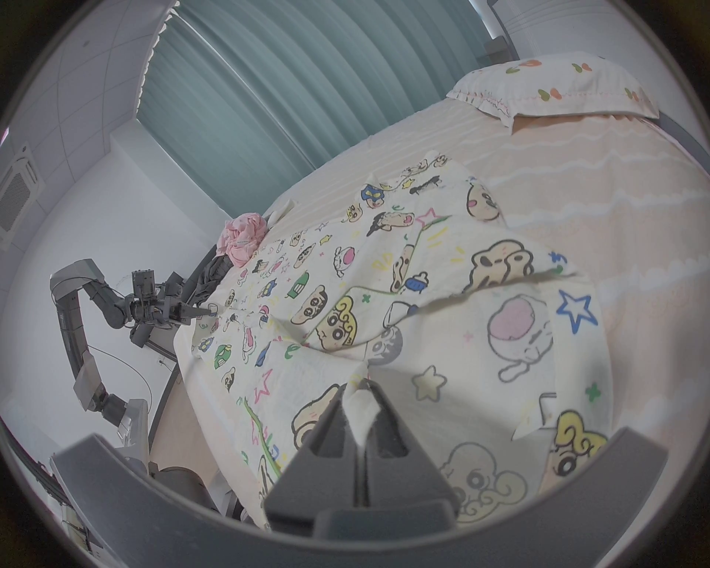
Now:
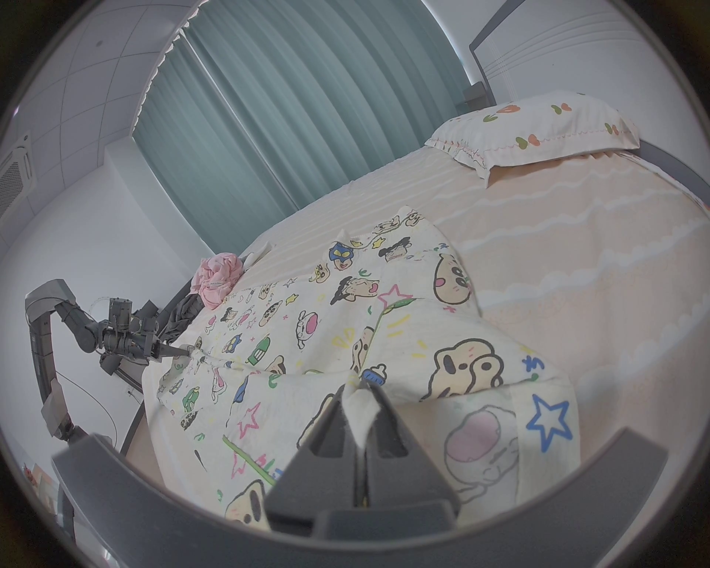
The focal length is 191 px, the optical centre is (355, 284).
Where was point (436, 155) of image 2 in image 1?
[459, 106]
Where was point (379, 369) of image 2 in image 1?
[421, 277]
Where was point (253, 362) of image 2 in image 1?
[293, 295]
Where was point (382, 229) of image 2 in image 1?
[411, 171]
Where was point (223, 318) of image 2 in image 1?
[255, 270]
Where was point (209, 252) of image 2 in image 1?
[229, 218]
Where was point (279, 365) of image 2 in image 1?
[320, 293]
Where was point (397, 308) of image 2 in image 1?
[435, 223]
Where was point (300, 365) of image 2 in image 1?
[343, 285]
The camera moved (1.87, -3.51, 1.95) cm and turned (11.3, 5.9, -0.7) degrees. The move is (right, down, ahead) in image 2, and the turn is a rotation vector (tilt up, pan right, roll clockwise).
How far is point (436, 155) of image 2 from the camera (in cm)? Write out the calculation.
In image 1: (459, 106)
Lens distortion: too large to triangulate
Depth by eye ≈ 53.8 cm
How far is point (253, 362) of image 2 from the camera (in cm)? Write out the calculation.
In image 1: (293, 295)
Lens distortion: too large to triangulate
Depth by eye ≈ 20.8 cm
